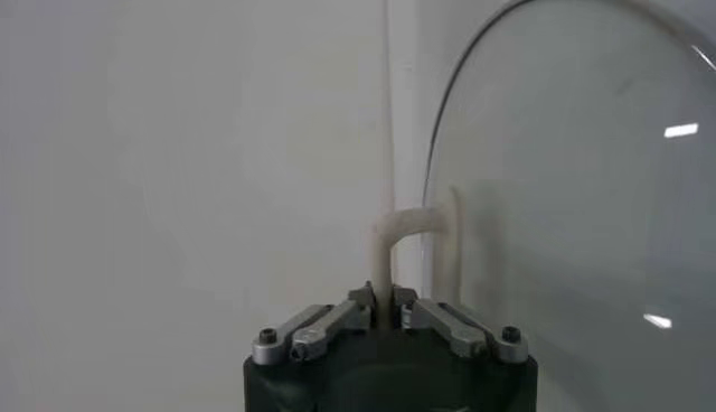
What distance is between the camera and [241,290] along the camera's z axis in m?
0.48

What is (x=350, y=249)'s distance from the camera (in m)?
0.51

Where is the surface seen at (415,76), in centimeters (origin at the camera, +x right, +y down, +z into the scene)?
(5.6, -13.1, 37.0)

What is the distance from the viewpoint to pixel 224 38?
477 millimetres

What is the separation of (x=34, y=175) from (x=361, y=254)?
1.398ft

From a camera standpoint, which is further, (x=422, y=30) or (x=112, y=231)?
(x=112, y=231)

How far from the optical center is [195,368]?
486mm

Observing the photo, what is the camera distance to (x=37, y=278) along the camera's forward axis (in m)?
0.46

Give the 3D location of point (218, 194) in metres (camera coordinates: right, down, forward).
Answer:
(-0.183, -0.017, 0.478)

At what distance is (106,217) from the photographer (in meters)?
0.46

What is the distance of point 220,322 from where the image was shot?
48.4 cm

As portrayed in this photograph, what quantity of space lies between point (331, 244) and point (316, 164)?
4.40 inches

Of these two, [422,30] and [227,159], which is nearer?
[422,30]

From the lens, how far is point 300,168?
0.50 m

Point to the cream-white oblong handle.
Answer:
[383,255]

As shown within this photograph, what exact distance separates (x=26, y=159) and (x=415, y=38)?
1.603ft

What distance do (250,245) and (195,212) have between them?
0.268 ft
